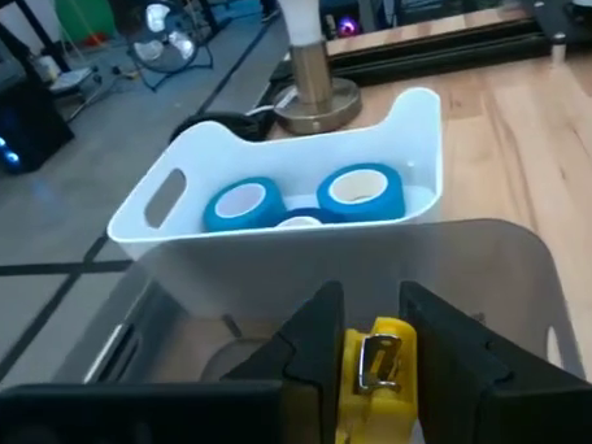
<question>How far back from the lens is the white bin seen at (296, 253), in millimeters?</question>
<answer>about 214 millimetres</answer>
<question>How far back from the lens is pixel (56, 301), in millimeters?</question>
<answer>about 1748 millimetres</answer>
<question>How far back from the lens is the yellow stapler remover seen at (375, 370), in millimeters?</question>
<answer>about 79 millimetres</answer>
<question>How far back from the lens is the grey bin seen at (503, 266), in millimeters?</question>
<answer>about 176 millimetres</answer>
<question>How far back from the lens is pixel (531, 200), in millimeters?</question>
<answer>about 277 millimetres</answer>
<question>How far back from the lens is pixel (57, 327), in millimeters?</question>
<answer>about 1621 millimetres</answer>
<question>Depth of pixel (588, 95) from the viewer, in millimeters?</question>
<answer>about 348 millimetres</answer>
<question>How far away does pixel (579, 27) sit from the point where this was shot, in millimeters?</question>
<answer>about 396 millimetres</answer>
